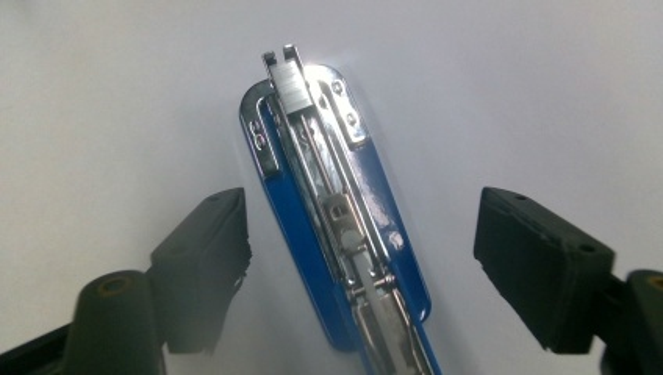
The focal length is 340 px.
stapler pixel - x=327, y=211
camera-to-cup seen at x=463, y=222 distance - No cup in this image
